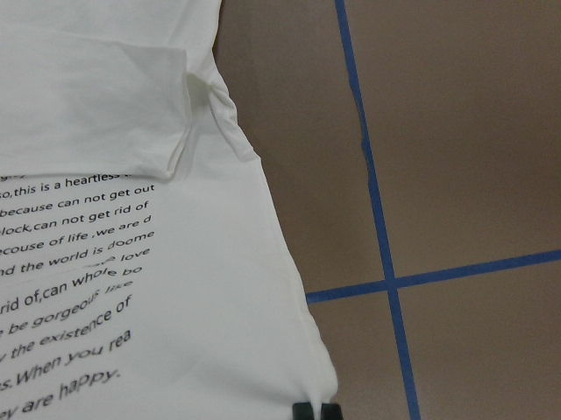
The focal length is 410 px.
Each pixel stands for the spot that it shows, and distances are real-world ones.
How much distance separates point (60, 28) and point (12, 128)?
11.5 cm

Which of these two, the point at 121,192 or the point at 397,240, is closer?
the point at 121,192

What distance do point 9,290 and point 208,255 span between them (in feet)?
0.486

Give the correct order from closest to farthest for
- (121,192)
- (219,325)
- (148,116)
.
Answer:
(219,325), (121,192), (148,116)

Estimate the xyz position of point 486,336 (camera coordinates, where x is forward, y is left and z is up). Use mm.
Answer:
(392, -199, -124)

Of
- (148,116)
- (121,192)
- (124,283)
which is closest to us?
(124,283)

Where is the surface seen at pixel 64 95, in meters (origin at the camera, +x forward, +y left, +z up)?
(0.369, 0.198, 0.103)

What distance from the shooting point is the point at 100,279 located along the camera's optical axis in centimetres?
30.2

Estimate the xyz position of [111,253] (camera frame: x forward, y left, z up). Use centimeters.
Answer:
(31.4, 13.2, -3.5)

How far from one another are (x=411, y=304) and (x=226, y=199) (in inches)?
8.22

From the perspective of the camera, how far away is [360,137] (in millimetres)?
411

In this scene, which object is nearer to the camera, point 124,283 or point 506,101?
point 124,283

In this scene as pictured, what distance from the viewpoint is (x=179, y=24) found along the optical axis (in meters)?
0.411

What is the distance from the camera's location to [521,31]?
432 mm

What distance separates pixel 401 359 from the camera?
1.267 ft

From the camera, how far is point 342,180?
1.330ft

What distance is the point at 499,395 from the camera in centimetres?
38.6

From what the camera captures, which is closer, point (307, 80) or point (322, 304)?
point (322, 304)

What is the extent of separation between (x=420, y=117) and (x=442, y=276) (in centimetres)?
16.3

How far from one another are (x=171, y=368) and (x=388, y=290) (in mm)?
223

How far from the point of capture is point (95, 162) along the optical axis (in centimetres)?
35.5

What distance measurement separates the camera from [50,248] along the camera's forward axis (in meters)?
0.314

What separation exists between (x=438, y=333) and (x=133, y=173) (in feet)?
1.049
